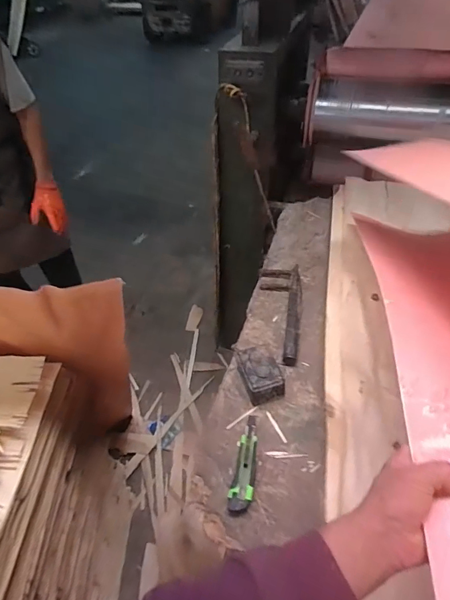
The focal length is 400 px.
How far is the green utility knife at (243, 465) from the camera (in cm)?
74.9
